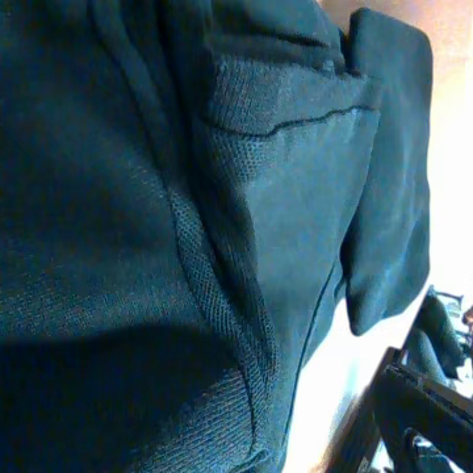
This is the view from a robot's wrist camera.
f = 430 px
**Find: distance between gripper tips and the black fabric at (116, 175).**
0.051 meters

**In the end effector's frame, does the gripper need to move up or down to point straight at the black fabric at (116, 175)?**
up

